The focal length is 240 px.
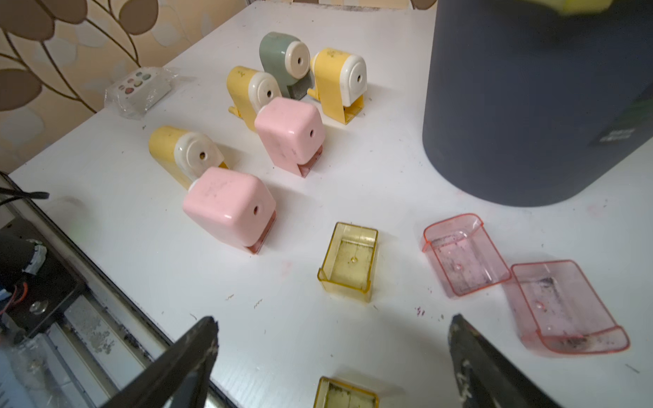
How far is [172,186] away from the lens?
14.06 inches

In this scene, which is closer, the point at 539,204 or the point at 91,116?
the point at 539,204

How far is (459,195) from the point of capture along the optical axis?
0.876 feet

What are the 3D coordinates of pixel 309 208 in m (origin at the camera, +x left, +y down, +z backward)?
(0.020, 0.005, -0.293)

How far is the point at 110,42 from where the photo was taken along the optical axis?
52.2 cm

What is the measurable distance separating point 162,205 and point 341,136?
0.271 meters

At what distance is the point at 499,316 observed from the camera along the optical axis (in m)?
0.200

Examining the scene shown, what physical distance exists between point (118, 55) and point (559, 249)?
840 millimetres

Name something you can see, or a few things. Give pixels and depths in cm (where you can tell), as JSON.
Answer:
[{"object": "clear packet", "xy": [139, 91]}, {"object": "yellow tray", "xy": [344, 397], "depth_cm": 19.1}]

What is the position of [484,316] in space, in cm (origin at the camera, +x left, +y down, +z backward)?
(-13.7, 9.1, -20.3)

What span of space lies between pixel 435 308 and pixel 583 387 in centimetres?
10.6

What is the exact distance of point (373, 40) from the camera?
494 millimetres

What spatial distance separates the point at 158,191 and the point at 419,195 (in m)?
0.368

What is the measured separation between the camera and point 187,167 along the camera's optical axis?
0.903 ft

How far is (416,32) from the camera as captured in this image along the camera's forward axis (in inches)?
19.09

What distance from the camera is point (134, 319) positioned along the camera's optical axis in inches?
10.24

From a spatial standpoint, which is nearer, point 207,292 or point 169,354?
point 169,354

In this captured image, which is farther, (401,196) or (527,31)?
(401,196)
